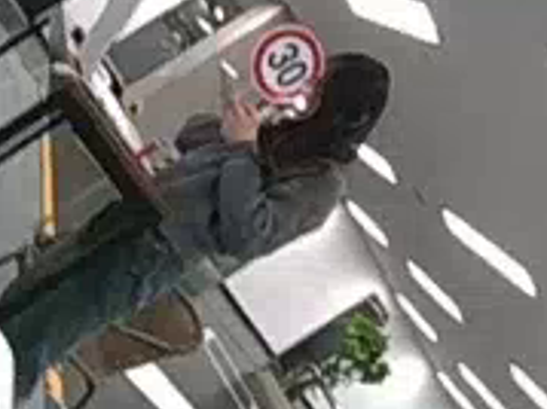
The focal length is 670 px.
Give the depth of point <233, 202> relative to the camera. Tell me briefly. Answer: About 1.46 meters.
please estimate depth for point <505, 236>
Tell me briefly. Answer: That's 4.94 meters.
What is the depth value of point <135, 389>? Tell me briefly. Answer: Approximately 3.83 meters.
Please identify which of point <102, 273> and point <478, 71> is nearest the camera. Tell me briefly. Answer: Point <102, 273>, I think.
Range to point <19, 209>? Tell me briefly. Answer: About 3.93 meters.
